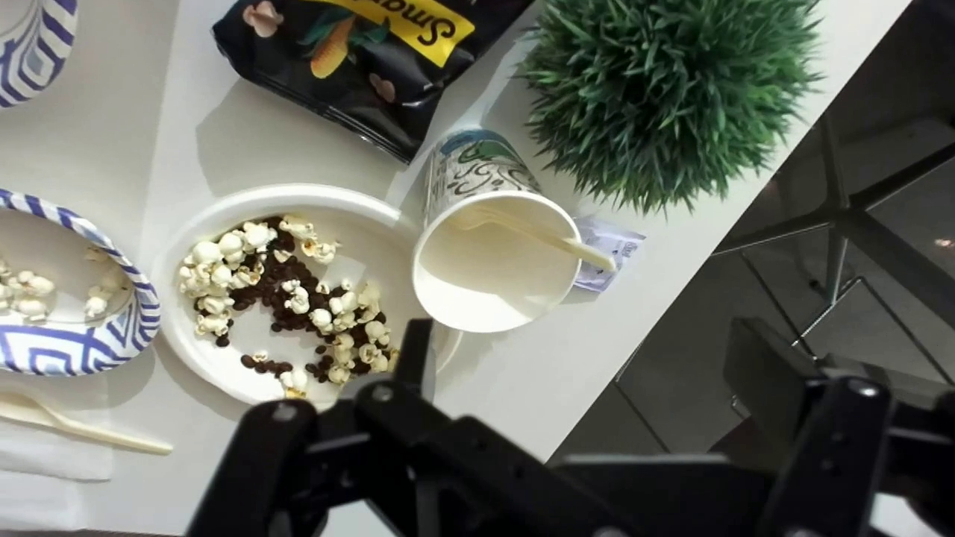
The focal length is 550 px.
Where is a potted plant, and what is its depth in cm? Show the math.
Position in the image: (671, 98)
Opposite edges: (533, 106), (798, 106)
Apparent size = 798 - 533 = 265 px
Actual size: about 11.8 cm
Depth = focal length * actual size / apparent size = 550 * 11.8 / 265 = 24.5 cm
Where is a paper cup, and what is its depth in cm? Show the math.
Position in the image: (477, 298)
Opposite edges: (420, 302), (542, 193)
Apparent size = sqrt((542 - 420)^2 + (302 - 193)^2) = 164 px
Actual size: about 8.4 cm
Depth = focal length * actual size / apparent size = 550 * 8.4 / 164 = 28.2 cm
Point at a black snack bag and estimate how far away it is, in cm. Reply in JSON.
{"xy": [335, 82], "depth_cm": 29.9}
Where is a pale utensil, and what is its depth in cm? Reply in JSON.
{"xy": [589, 253], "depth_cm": 26.4}
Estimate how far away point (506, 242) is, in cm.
31.5
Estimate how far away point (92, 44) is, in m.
0.292
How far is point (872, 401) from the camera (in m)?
0.109
